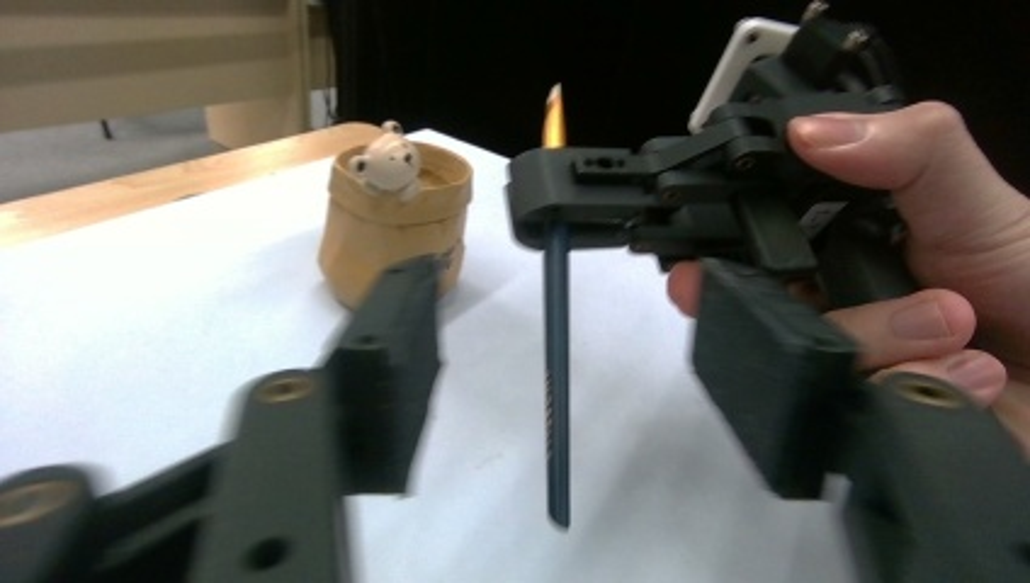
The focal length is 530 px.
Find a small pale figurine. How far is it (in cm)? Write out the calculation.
Location: (387, 166)
Edge pixels: (370, 144), (416, 190)
Span in the image = sqrt((416 - 370)^2 + (190 - 144)^2) = 65 px
Actual span ≈ 3.0 cm
Distance = focal length * actual span / span in the image = 530 * 3.0 / 65 = 24.5 cm
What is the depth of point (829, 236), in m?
0.170
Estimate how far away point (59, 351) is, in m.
0.243
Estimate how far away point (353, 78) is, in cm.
138.9
